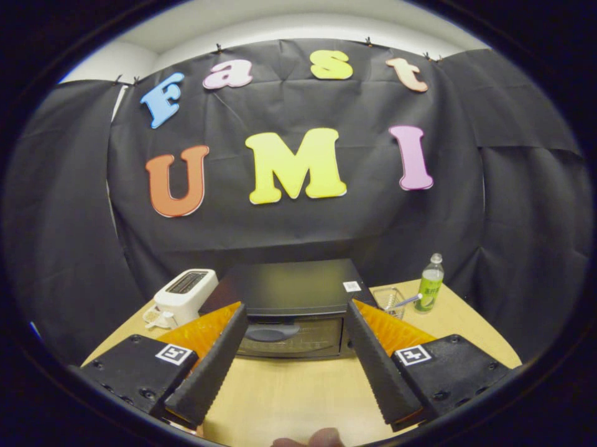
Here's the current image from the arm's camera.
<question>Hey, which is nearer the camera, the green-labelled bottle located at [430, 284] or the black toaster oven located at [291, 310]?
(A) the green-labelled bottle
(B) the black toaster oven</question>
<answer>B</answer>
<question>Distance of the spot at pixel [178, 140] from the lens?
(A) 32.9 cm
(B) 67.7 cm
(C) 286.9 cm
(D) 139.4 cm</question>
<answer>B</answer>
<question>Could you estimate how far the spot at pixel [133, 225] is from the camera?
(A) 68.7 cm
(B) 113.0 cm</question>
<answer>A</answer>
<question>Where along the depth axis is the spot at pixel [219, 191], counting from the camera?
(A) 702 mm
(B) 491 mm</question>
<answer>A</answer>
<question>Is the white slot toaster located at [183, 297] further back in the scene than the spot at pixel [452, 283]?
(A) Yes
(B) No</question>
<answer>B</answer>
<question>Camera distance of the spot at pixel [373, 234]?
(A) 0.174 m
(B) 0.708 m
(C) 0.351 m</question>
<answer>B</answer>
